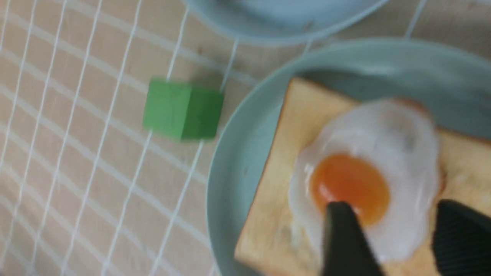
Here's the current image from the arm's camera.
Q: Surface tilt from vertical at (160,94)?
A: 89 deg.
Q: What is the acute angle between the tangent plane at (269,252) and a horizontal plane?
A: 1 deg.
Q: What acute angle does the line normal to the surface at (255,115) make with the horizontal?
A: 35 deg.
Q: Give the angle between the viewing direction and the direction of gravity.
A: 31 deg.
